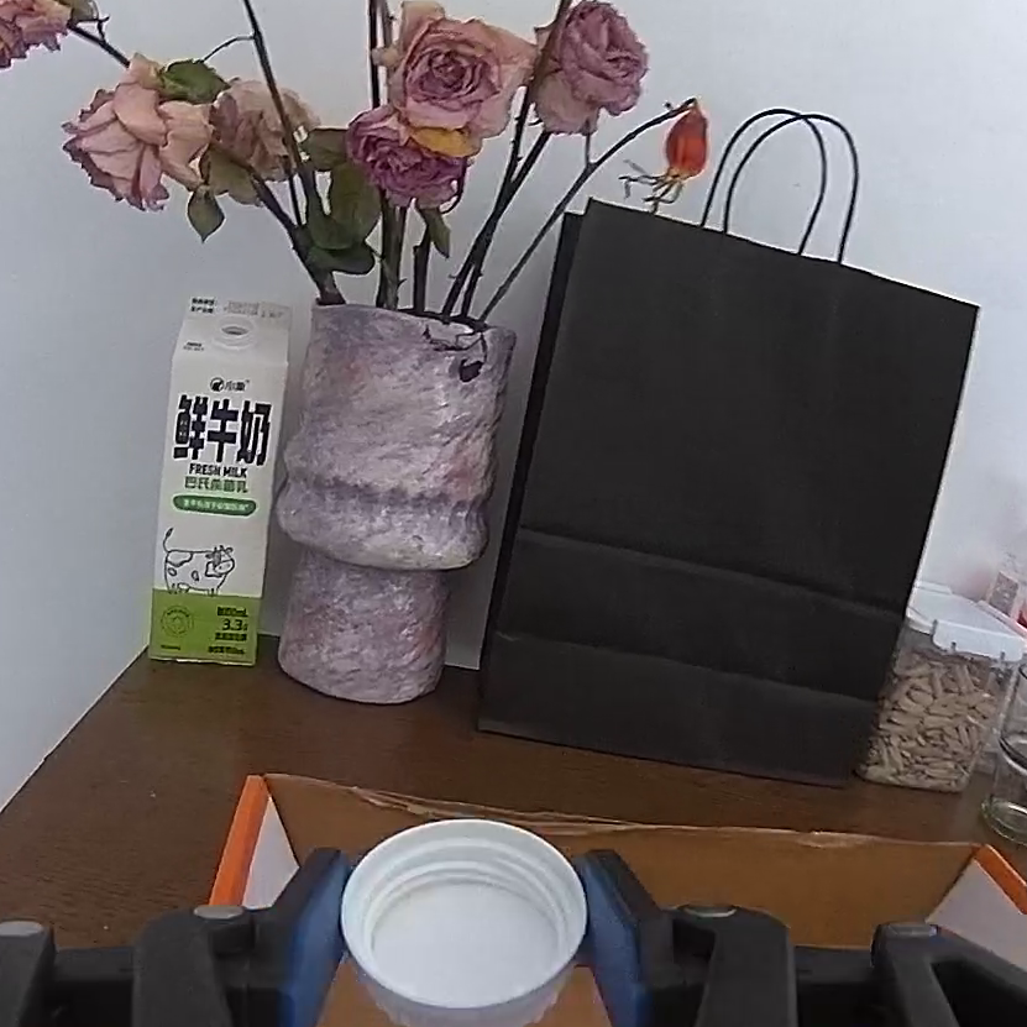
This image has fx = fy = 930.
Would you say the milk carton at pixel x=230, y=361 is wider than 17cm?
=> no
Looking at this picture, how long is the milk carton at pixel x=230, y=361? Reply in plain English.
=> The object referred to as the milk carton at pixel x=230, y=361 is roughly 23.3cm long.
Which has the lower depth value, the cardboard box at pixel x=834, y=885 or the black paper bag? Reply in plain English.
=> The nearer to the camera, of the cardboard box at pixel x=834, y=885 and the black paper bag, is the cardboard box.
